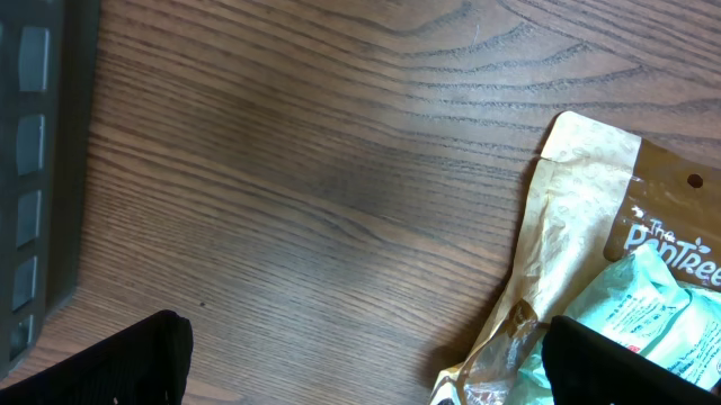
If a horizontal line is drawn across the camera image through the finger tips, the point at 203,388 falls below it.
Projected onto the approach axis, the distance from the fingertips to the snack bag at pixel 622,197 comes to 10.0 centimetres.
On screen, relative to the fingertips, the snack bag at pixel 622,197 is higher.
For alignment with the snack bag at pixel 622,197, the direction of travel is right.
